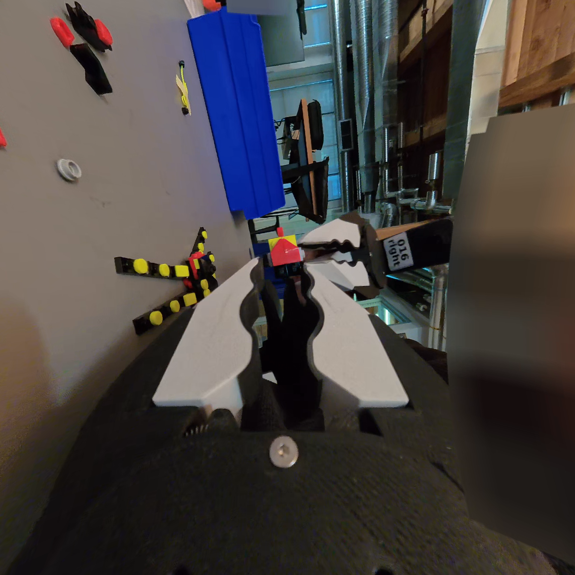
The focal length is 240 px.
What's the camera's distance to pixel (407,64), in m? roughly 3.71 metres
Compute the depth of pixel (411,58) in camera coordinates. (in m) roughly 3.59 metres
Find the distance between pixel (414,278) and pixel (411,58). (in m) roughly 3.29 metres
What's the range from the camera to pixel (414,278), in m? roughly 3.37 metres
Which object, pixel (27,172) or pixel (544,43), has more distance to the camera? pixel (544,43)
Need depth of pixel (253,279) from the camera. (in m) roughly 0.12 metres
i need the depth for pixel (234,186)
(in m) roughly 0.42 metres
